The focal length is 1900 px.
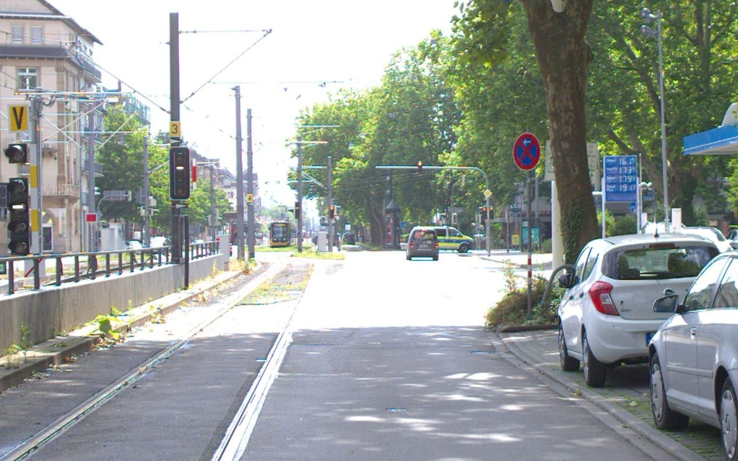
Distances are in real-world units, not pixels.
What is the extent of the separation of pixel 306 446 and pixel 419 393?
4.51 metres

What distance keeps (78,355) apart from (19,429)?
7729mm

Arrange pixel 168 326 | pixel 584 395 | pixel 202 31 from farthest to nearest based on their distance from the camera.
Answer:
pixel 202 31, pixel 168 326, pixel 584 395

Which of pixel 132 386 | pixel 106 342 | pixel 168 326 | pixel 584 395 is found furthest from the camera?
pixel 168 326

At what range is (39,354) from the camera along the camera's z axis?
22.0m

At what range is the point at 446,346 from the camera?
26.0 meters

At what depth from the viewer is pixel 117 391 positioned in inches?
728

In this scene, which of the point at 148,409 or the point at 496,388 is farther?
the point at 496,388

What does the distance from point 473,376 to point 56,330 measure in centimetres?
652

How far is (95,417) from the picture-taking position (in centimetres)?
1613

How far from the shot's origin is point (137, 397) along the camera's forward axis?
17.8 m

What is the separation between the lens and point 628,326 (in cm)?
1830

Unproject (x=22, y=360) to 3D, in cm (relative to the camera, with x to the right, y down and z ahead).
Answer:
(-379, 142, 2078)

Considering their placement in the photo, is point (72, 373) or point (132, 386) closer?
point (132, 386)

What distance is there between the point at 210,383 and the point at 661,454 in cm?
697

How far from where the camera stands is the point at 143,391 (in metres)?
18.6

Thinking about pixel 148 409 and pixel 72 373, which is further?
pixel 72 373

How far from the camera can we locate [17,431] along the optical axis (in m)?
14.8

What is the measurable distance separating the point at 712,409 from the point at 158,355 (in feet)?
39.7

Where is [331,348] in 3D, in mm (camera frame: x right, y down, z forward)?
(-504, 1573, 25418)

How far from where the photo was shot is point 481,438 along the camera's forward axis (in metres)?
14.0

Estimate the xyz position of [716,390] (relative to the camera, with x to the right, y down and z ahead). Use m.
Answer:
(2.34, 1.07, 12.78)

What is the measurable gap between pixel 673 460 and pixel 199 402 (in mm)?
5460
